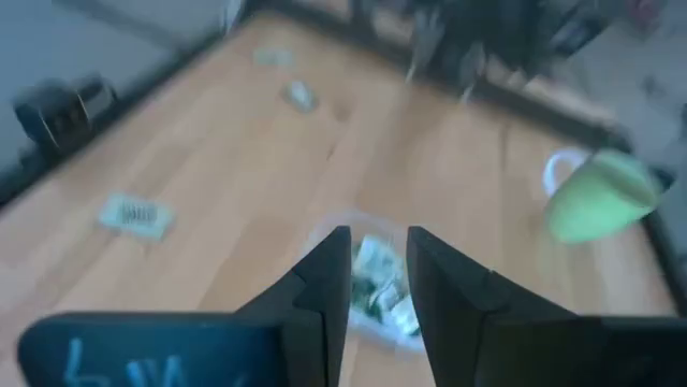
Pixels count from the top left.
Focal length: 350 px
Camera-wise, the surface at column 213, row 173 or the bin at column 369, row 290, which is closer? bin at column 369, row 290
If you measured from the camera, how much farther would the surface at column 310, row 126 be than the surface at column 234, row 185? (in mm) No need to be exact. 96
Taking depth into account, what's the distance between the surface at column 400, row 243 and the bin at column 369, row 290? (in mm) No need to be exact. 63
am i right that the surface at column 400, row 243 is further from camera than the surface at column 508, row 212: No.
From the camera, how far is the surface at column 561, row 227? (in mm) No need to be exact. 449
